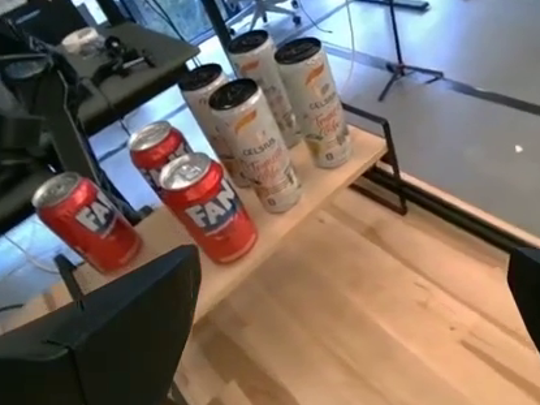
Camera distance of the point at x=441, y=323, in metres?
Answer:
0.499 metres.
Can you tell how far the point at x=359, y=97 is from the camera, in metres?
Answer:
2.446 metres.
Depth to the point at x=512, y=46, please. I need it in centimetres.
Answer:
227.4 centimetres.
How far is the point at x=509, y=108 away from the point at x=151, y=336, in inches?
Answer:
89.2 inches.
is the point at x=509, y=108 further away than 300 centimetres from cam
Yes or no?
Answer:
No.
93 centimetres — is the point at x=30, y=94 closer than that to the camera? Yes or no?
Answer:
Yes.
